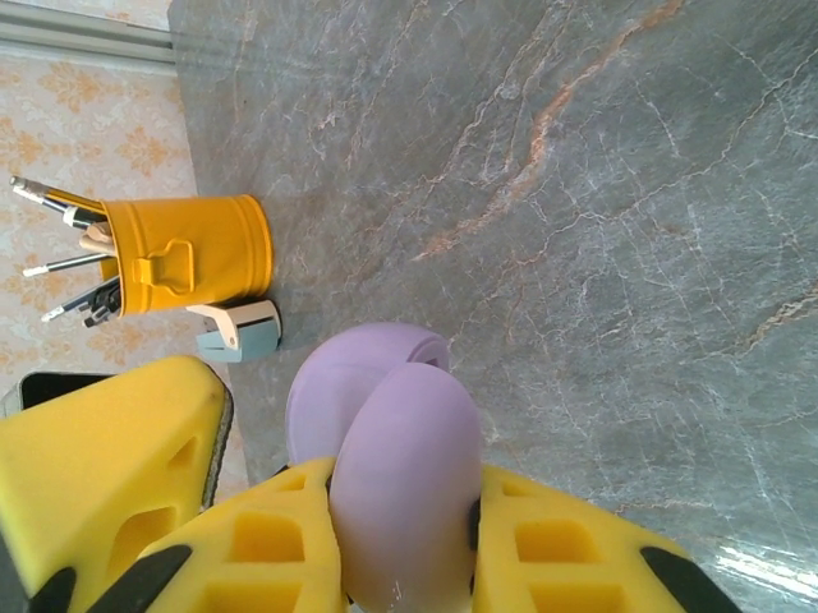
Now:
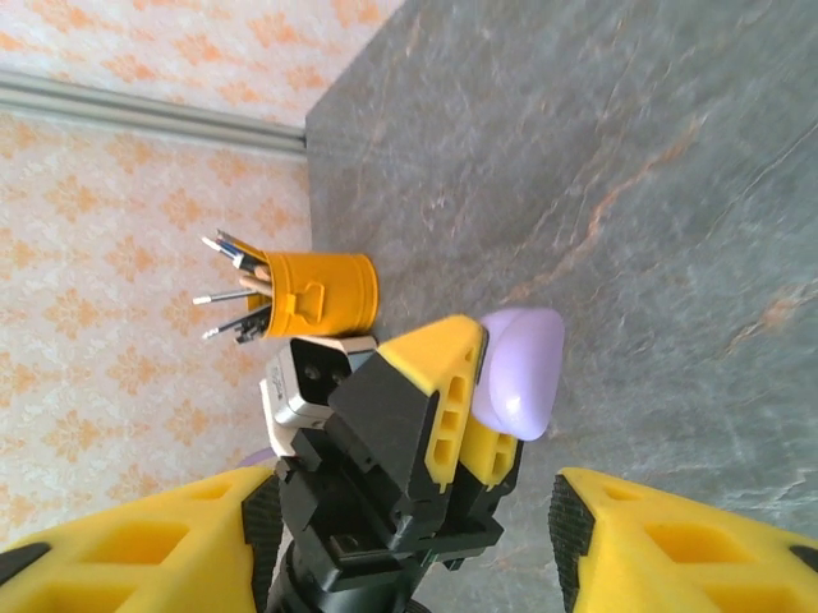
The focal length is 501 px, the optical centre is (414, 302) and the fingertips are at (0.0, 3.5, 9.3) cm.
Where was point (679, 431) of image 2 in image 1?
[670, 452]
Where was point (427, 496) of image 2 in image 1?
out of view
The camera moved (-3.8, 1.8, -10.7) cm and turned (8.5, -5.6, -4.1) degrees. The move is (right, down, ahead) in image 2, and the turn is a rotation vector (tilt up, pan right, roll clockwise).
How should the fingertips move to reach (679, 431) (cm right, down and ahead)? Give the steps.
In image 1: (670, 452)
Lens distortion: small
Corrected for the turn = (670, 452) rotated by (-8.5, 5.6, 4.1) degrees = (738, 572)
Shift in y = 572 - 431 = 141 px
Pixels from centre = 572 - 302 = 270 px
Depth = (focal length × move down - pixels from centre × move ahead) / shift = (501 × 1.8 - 270 × (-10.7)) / 141 = (901.8 - (-2889)) / 141 = 3790.8 / 141 = 26.9 cm
Right of the camera ≈ 14.4 cm
Down from the camera ≈ 7.0 cm
Offset = (right, down, depth) - fingertips = (14.4, 7.0, 26.9) - (0.0, 3.5, 9.3) = (14.4, 3.5, 17.6) cm
Between the fingers? no
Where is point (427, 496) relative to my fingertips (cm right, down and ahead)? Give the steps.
In image 1: out of view, so can't triangulate
Depth by eye ≈ 18.0 cm
Right of the camera = (x - centre x) × depth / focal length = (427 - 414) × 18.0 / 501 = 0.5 cm
Down from the camera = (y - centre y) × depth / focal length = (496 - 302) × 18.0 / 501 = 7.0 cm
Offset = (right, down, depth) - fingertips = (0.5, 7.0, 18.0) - (0.0, 3.5, 9.3) = (0.5, 3.5, 8.7) cm
Between the fingers? no
